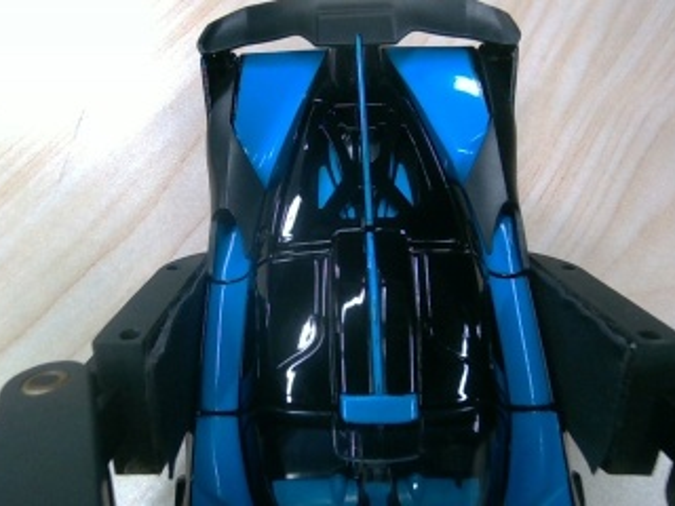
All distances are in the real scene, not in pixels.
Say how far point column 100, row 313 is from point column 353, row 370.
about 7 centimeters

Give me the range from the camera to point column 129, row 469.
about 7 centimeters

Estimate the true distance between point column 64, row 285 and point column 171, row 340.
about 6 centimeters

